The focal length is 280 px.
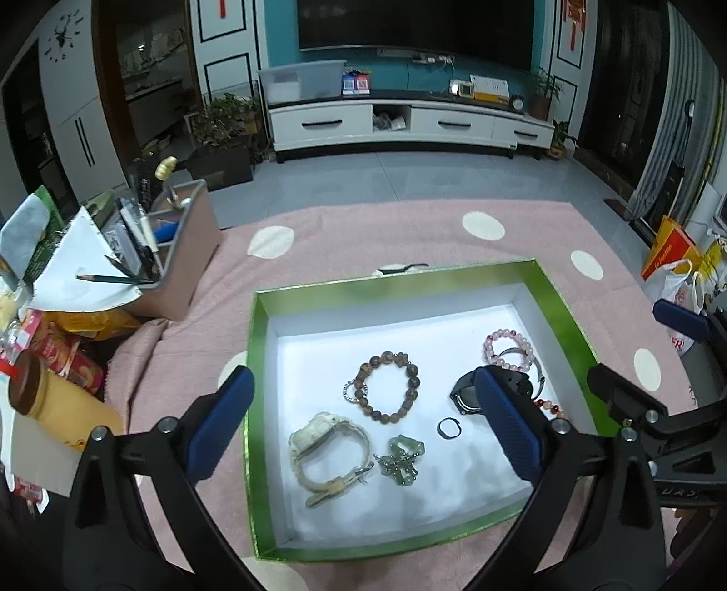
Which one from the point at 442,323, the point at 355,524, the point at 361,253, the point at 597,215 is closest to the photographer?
the point at 355,524

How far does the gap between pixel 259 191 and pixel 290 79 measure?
68.0 centimetres

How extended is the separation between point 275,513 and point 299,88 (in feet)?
5.652

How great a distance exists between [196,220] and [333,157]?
4.909 feet

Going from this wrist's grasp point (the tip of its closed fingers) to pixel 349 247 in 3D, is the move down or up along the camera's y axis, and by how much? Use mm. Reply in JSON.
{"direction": "up", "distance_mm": 89}

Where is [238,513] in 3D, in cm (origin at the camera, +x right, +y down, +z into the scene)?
(-10.5, 18.8, 15.8)

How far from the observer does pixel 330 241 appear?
37.6cm

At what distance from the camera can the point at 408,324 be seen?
0.932ft

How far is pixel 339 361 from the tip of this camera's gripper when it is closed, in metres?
0.135

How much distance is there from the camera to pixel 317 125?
141.9 centimetres

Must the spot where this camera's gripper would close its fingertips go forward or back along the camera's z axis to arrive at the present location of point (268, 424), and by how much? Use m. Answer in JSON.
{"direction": "forward", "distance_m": 0.059}

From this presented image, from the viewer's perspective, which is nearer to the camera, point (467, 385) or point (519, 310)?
point (467, 385)

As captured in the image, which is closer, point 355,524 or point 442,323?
point 355,524

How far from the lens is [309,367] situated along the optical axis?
25.4 centimetres

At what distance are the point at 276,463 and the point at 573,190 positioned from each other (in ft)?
7.306

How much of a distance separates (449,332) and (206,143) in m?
1.824

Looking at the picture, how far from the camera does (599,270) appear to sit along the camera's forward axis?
342 millimetres

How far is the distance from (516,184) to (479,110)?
1.787 feet

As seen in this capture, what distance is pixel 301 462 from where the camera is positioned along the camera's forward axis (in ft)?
0.631

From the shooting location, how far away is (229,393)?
0.087 meters

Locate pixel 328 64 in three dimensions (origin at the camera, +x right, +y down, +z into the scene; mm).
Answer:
(-190, -1218, 1152)

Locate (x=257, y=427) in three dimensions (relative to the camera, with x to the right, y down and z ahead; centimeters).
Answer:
(-7.4, 9.7, 16.7)

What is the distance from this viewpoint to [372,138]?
60.56 inches

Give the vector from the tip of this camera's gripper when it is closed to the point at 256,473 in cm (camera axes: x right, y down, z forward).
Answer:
(-6.8, 8.4, 1.0)

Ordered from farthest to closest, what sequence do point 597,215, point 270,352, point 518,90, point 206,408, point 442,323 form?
point 518,90
point 597,215
point 442,323
point 270,352
point 206,408

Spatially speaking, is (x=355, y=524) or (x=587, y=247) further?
(x=587, y=247)

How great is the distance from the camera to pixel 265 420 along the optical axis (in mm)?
185
